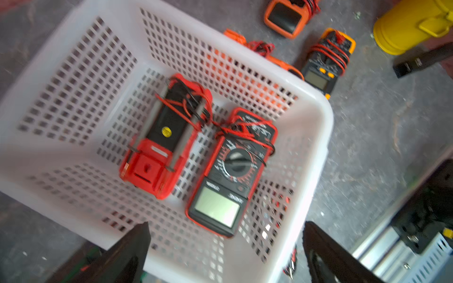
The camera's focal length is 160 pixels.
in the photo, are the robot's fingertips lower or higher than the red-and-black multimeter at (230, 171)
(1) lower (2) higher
(1)
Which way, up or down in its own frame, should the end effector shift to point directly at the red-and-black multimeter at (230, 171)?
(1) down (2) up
(1)
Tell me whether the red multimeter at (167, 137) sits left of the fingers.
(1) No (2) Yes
(2)
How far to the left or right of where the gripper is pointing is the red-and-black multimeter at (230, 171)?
Right: 9 millimetres.
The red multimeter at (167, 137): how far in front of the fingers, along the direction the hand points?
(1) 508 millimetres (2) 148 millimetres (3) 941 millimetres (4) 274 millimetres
(2)
